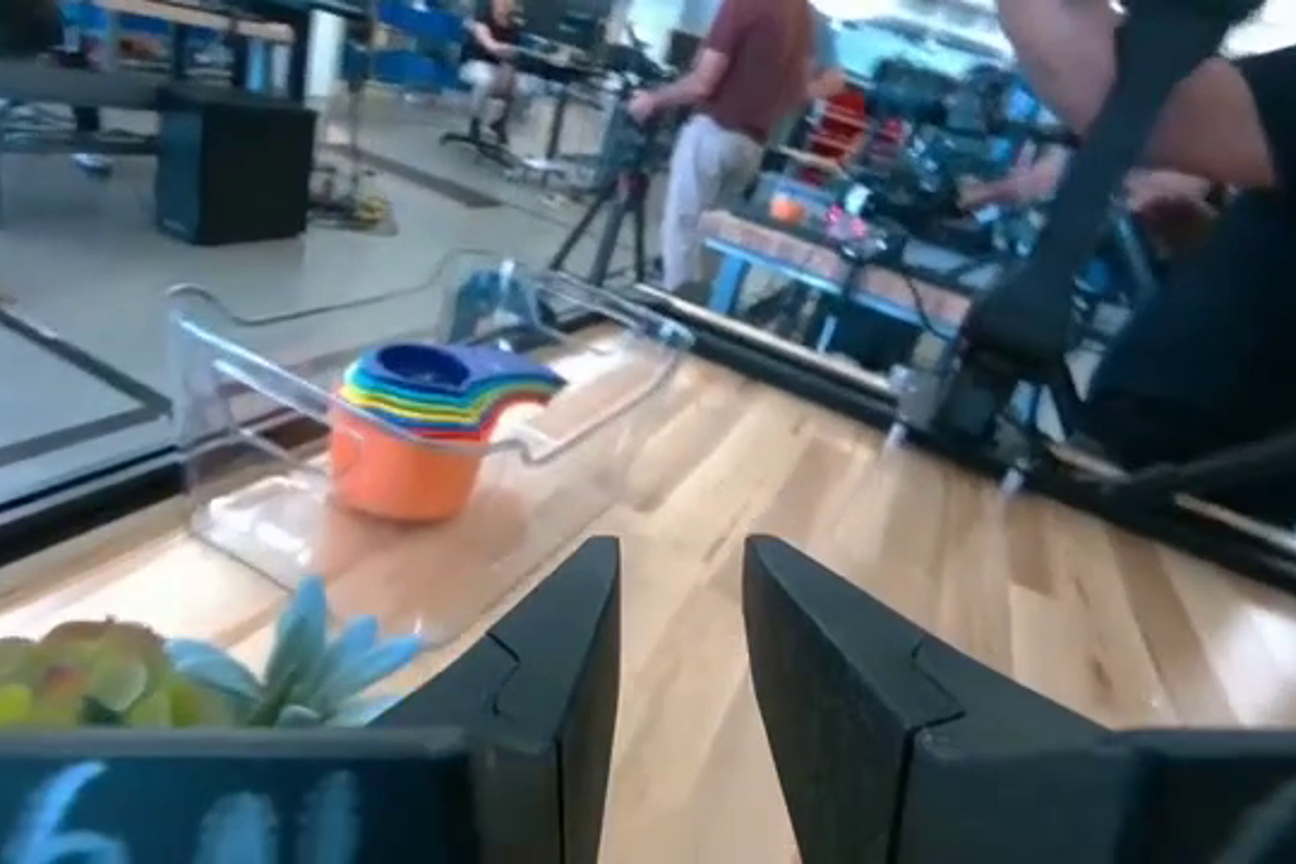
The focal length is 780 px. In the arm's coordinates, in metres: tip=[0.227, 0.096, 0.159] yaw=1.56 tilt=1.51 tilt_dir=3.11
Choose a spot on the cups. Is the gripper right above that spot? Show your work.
Cups: pixel (418, 430)
Going straight down, the gripper lands: below the picture
Error right in the picture ~ -0.083 m
Error up in the picture ~ 0.248 m
Picture right, in the arm's axes = (cos(yaw), sin(yaw)) = (cos(1.56), sin(1.56)) = (0.011, 1.000)
Picture up, in the arm's axes = (-sin(yaw), cos(yaw)) = (-1.000, 0.011)
Move = error right * picture right + error up * picture up = -0.083 * (0.011, 1.000) + 0.248 * (-1.000, 0.011) = (-0.249, -0.080) m
Target = tip + move = (0.227, 0.096) + (-0.249, -0.080) = (-0.022, 0.016) m
Length of the move = sqrt((-0.249)**2 + (-0.080)**2) = 0.262 m
Lined up (within 0.02 m)? 0.262 >= 0.02, so no
